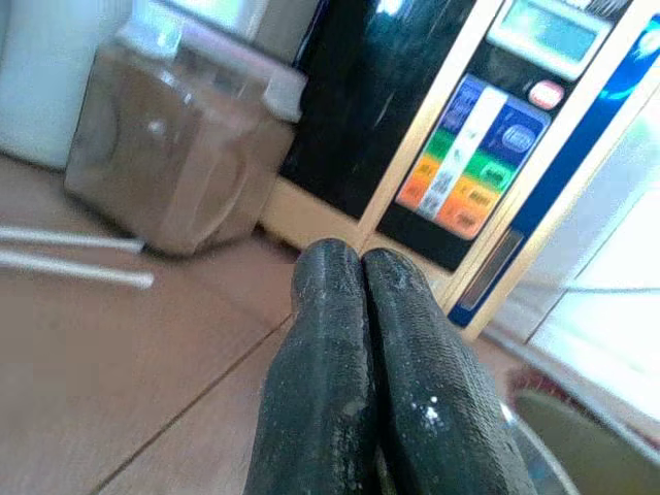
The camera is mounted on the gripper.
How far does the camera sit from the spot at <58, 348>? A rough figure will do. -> ~19 cm
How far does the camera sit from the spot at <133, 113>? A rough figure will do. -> ~25 cm
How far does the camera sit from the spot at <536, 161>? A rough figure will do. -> ~30 cm
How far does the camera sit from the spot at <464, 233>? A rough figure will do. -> ~32 cm
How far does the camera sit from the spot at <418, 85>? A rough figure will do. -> ~30 cm
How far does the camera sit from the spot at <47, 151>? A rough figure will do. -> ~30 cm
